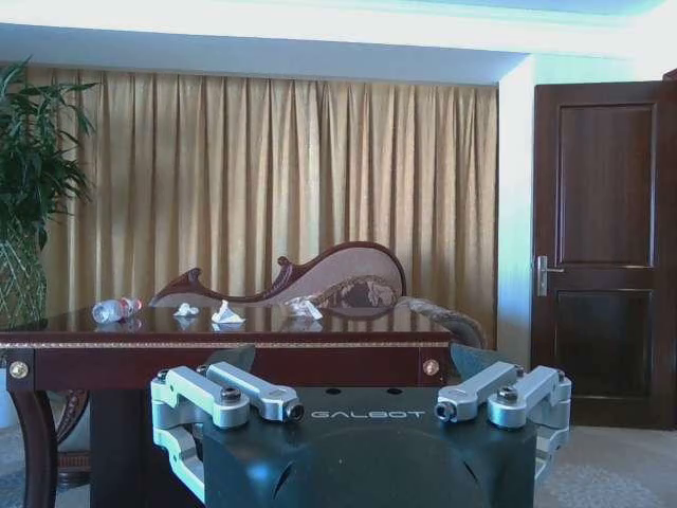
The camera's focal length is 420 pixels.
Input: Give the depth of the spot at <467, 267> relative to the camera. I need it in m. A rough figure will do. Number only.
Output: 3.4
Input: In terms of depth, which comes first from the camera: the spot at <207, 131> or the spot at <553, 155>?
Output: spot at <553, 155>
Input: If you measured from the camera, would the spot at <60, 344> or the spot at <69, 270> be closer?
Output: spot at <60, 344>
Input: Please tell me the depth of the spot at <254, 243> as seen from the camera. I need it in m. A rough figure will do. Number only.
Output: 3.2
Input: What's the depth to the spot at <26, 316> (m)? A rough figure will do. Number only.
Output: 2.4
Input: How far from the spot at <207, 131> is the spot at <60, 344> (m)? A rough figure will do. Number only.
Output: 2.4
Input: Next, the distance between the spot at <26, 316> and the spot at <467, 267>. I need it in m. A rough figure will do. Number only.
Output: 3.1
Input: How far from the spot at <254, 243> is the spot at <69, 270> (m)? A rough figure will do. Number only.
Output: 1.4
